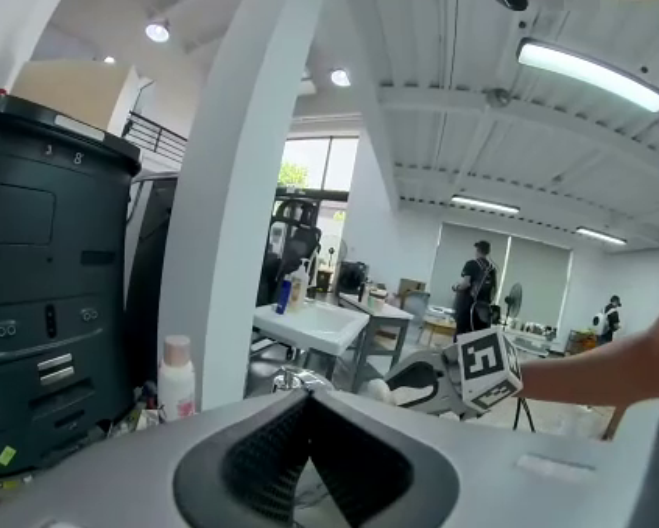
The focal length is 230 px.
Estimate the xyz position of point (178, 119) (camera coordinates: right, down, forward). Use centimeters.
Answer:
(-336.5, -341.4, 432.6)

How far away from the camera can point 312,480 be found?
0.32 meters

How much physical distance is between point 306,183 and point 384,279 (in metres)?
2.98

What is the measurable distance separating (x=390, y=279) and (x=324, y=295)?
145.4cm

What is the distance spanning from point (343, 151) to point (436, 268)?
3.40 m

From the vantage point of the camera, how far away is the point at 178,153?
460.4 centimetres

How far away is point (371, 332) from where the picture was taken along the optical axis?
5.802ft

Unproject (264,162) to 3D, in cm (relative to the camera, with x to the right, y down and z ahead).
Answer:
(-18.5, -29.7, 64.1)

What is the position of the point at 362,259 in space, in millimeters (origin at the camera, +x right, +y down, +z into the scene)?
(726, -107, 5218)

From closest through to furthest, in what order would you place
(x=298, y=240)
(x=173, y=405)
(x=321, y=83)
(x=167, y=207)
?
(x=173, y=405)
(x=167, y=207)
(x=298, y=240)
(x=321, y=83)

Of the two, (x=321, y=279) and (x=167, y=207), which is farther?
(x=321, y=279)

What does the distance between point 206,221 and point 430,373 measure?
594mm

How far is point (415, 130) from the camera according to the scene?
8.531ft

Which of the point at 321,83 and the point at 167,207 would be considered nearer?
the point at 167,207

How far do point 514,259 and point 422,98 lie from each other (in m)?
4.21

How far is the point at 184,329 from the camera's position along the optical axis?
57.5cm

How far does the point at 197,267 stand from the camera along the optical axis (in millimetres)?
563

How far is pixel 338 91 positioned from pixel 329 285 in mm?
4168

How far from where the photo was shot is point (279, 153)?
70.4cm

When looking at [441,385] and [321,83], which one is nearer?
[441,385]

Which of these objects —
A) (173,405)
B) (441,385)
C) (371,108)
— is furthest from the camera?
(371,108)

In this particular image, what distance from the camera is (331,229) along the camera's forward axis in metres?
5.46

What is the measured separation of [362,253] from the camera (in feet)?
17.13
